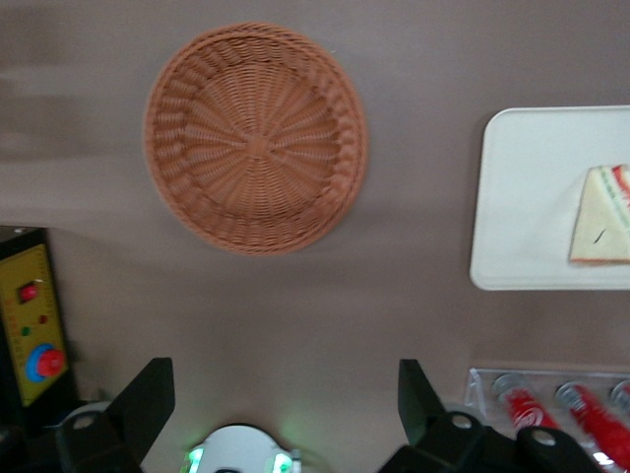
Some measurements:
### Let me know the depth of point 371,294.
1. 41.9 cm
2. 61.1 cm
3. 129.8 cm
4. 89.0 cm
2

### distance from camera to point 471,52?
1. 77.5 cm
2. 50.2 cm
2

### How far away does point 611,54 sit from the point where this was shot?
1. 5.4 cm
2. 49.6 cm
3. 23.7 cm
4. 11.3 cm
2

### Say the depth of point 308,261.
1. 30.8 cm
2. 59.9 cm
2

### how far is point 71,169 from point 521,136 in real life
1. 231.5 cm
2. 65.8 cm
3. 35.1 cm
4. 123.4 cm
2

